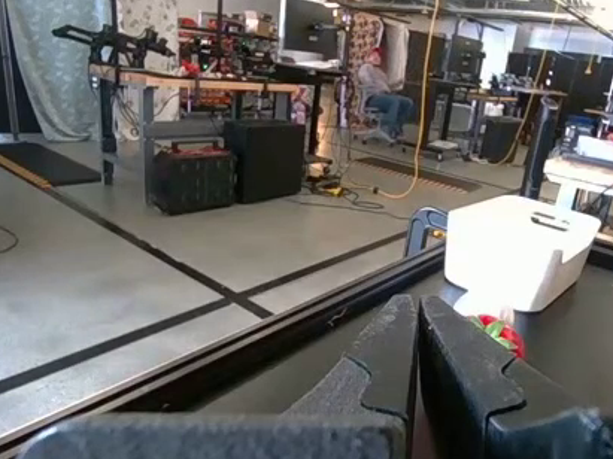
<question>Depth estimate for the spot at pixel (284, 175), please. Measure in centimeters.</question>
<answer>397.4 centimeters</answer>
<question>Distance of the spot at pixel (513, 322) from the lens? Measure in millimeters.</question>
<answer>486 millimeters</answer>
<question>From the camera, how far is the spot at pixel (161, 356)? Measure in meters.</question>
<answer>1.862 meters</answer>
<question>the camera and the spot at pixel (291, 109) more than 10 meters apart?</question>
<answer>no</answer>
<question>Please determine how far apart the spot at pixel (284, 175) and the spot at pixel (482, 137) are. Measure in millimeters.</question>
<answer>2776 millimeters</answer>
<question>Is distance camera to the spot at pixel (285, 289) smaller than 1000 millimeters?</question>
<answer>no</answer>
